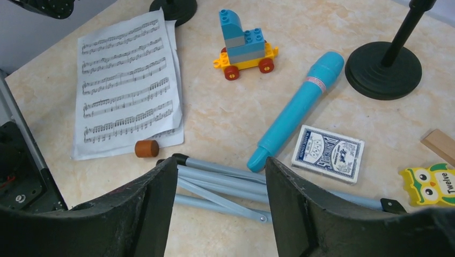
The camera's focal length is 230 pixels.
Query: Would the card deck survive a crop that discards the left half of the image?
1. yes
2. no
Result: 1
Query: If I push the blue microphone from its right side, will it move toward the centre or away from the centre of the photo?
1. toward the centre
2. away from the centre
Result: 1
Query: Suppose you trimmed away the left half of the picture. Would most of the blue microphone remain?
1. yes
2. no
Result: 1
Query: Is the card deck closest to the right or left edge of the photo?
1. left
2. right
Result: 2
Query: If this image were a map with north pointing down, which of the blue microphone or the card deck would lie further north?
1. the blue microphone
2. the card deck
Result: 2
